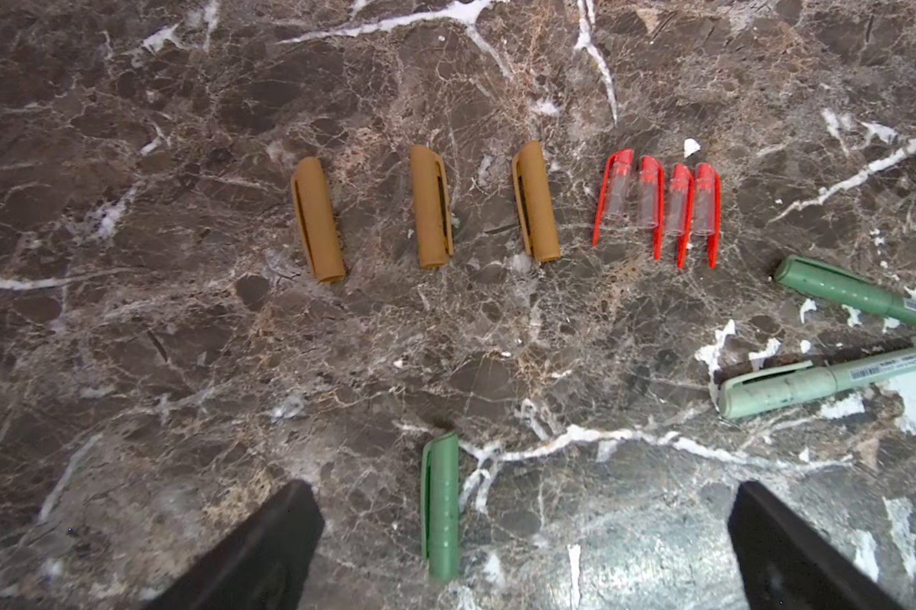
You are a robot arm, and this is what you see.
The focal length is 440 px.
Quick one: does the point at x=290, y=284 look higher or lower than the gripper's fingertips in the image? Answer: Higher
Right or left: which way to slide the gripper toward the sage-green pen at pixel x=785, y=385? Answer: Right
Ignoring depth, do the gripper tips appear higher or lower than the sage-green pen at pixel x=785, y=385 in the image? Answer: Lower
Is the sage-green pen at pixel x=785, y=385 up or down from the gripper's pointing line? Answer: Down
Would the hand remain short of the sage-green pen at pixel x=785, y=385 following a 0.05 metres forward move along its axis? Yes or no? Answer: Yes
